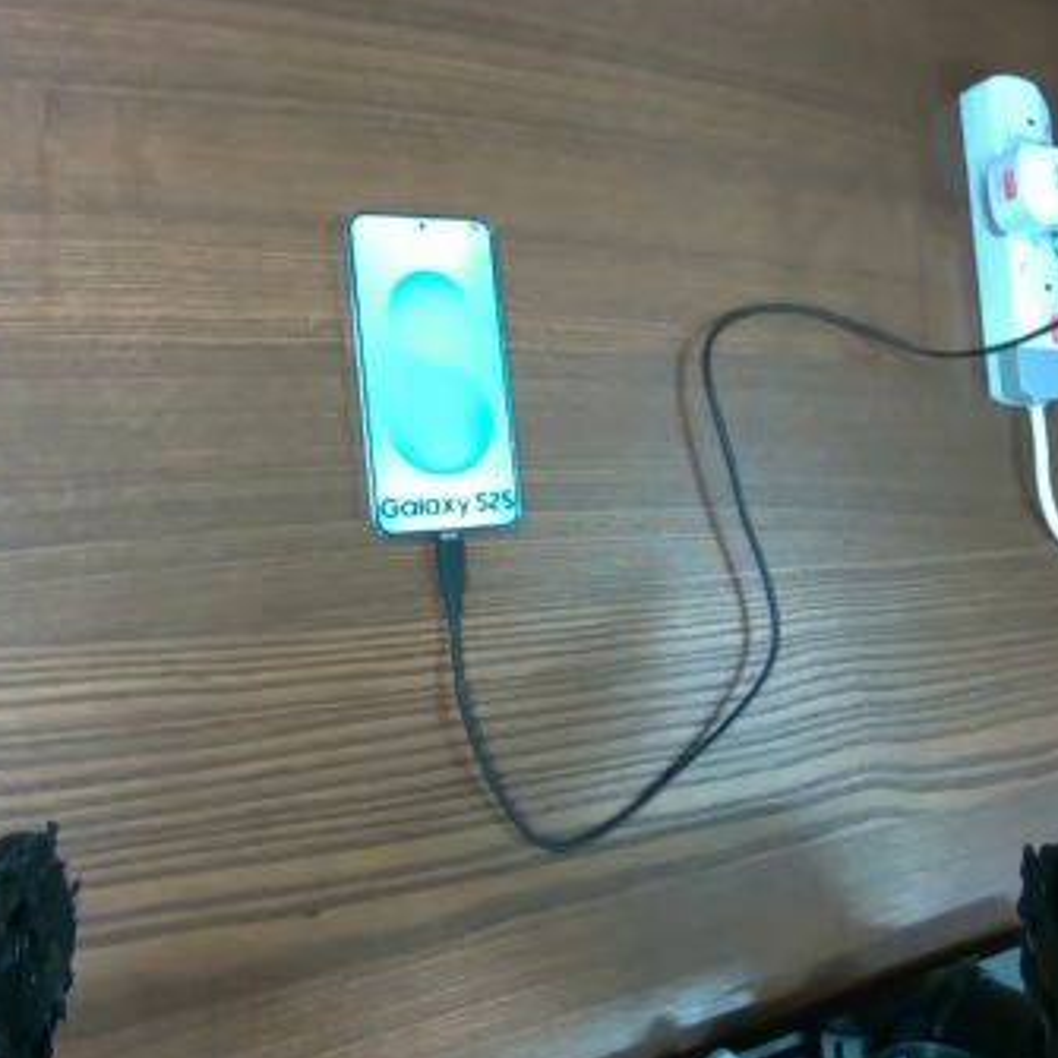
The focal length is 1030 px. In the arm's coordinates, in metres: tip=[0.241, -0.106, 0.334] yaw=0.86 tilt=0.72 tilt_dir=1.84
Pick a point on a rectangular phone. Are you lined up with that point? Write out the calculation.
Rectangular phone: pixel (421, 260)
Spot straight below the gripper: (173, 710)
Gap right in the image ≈ 0.095 m
Gap up in the image ≈ 0.202 m
Image right, in the arm's axes = (cos(yaw), sin(yaw)) = (cos(0.86), sin(0.86)) = (0.652, 0.758)
Image up, in the arm's axes = (-sin(yaw), cos(yaw)) = (-0.758, 0.652)
Move = gap right × image right + gap up × image up = 0.095 × (0.652, 0.758) + 0.202 × (-0.758, 0.652) = (-0.091, 0.204) m
Target = tip + move = (0.241, -0.106) + (-0.091, 0.204) = (0.150, 0.098) m
Length of the move = √((-0.091)² + 0.204²) = 0.223 m
Lined up (within 0.02 m)? 0.223 ≥ 0.02, so no
